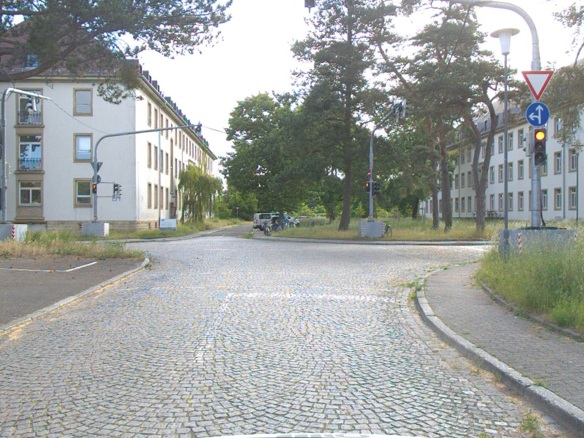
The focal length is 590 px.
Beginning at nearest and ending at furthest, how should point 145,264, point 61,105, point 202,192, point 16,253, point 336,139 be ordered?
point 145,264 → point 16,253 → point 336,139 → point 61,105 → point 202,192

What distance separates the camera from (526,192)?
67.4m

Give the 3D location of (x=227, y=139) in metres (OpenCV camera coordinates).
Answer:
(-6.30, -7.36, 57.15)

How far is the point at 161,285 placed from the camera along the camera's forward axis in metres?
13.3

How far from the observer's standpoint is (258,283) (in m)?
13.3

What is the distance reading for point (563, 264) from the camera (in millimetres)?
9063

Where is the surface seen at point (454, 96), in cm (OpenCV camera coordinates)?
(914, -656, 3317)

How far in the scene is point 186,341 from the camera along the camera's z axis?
282 inches

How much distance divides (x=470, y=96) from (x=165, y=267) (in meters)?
22.2

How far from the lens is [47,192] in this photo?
1853 inches

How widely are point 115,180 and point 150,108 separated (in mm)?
8931

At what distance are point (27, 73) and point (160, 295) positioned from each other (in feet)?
41.3

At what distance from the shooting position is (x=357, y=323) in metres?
8.70

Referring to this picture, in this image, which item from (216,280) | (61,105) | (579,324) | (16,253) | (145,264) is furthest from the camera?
(61,105)

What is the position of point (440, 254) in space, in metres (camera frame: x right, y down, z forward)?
(6.18, 1.39, 24.47)

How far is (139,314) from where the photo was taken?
366 inches

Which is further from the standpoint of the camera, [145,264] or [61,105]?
[61,105]

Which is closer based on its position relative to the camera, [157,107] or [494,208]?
[157,107]

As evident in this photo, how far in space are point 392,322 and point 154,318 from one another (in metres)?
3.61

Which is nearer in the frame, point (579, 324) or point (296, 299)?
point (579, 324)

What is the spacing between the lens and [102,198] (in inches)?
1860

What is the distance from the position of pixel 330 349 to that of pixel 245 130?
51.0m

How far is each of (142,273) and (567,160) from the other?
5240 centimetres
